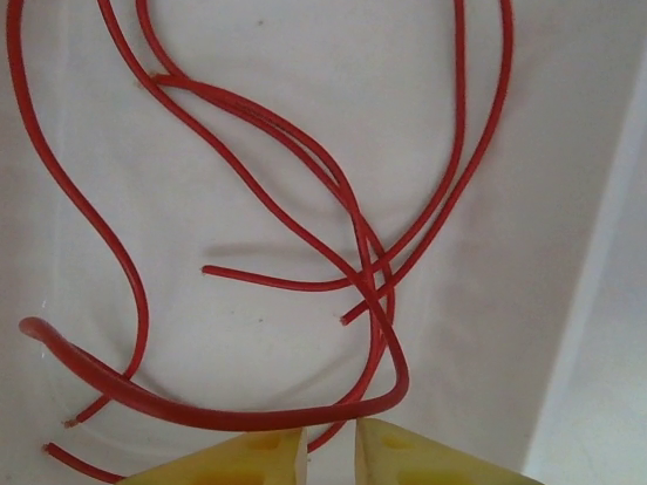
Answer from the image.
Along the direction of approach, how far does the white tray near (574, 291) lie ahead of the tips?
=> 0.089 metres
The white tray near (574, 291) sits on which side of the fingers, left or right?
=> right
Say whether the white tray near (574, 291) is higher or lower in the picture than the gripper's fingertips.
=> higher
